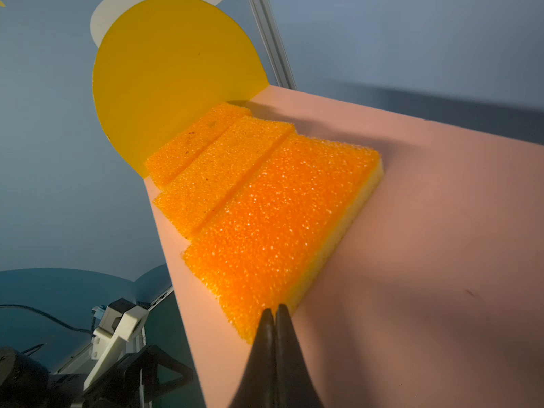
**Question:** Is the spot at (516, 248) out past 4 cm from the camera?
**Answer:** yep

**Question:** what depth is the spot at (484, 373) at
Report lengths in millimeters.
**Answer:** 81

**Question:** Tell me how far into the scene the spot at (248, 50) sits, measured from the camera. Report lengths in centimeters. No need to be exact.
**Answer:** 27

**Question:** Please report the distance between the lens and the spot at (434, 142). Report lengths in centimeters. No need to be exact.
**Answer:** 14

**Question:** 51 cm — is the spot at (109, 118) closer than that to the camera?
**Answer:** yep

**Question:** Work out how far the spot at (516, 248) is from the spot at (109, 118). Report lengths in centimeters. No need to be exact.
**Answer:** 31

